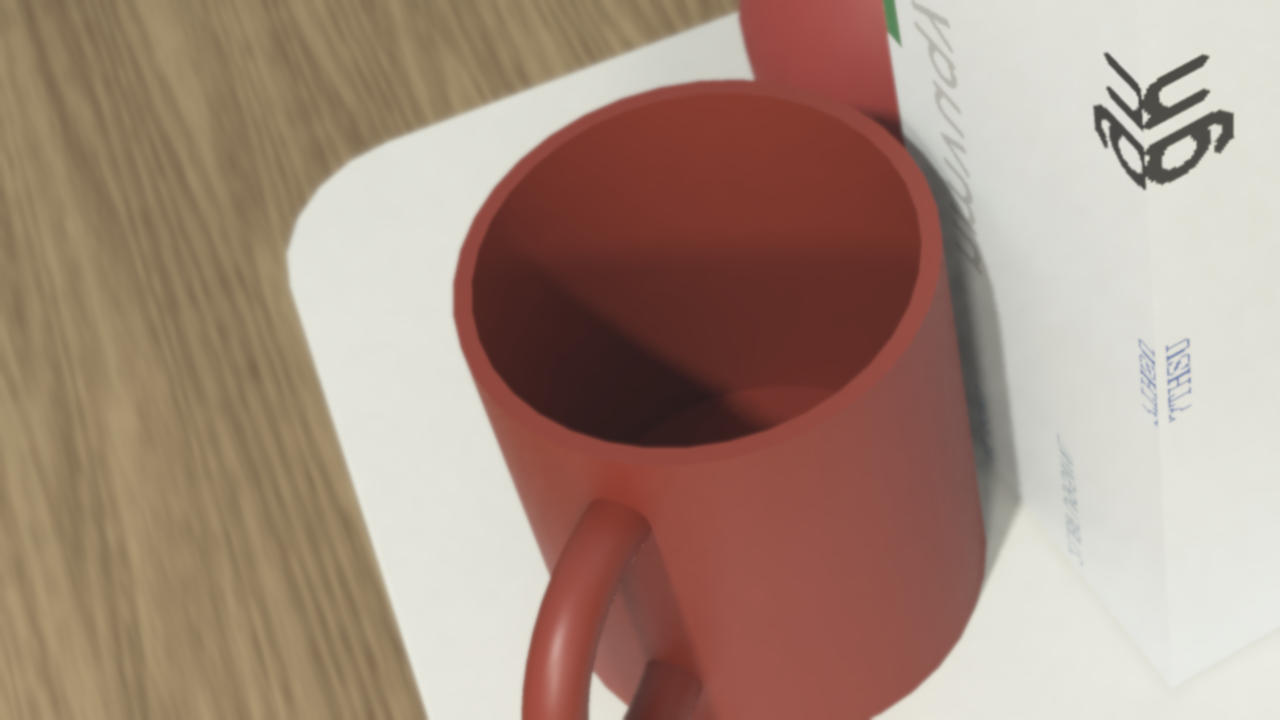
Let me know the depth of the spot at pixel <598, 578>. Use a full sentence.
In this image, the depth of the spot at pixel <598, 578> is roughly 0.376 m.
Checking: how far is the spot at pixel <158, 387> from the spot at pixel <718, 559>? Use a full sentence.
A string stretched from the spot at pixel <158, 387> to the spot at pixel <718, 559> would measure 0.568 m.
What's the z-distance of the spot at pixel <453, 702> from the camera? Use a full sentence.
The spot at pixel <453, 702> has a depth from the camera of 0.453 m.
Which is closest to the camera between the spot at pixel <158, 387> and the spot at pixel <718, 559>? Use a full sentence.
In this photo, of the spot at pixel <158, 387> and the spot at pixel <718, 559>, the one closer to the camera is the spot at pixel <718, 559>.
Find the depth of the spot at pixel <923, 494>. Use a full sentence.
The camera depth at the spot at pixel <923, 494> is 0.404 m.
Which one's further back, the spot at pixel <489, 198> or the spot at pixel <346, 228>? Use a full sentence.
Comparing the spot at pixel <346, 228> and the spot at pixel <489, 198>, the more distant object is the spot at pixel <346, 228>.
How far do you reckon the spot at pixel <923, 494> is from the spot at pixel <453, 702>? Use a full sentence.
The real-world distance between the spot at pixel <923, 494> and the spot at pixel <453, 702> is approximately 0.098 m.
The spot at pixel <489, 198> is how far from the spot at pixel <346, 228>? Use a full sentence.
The direct distance between the spot at pixel <346, 228> and the spot at pixel <489, 198> works out to 0.119 m.
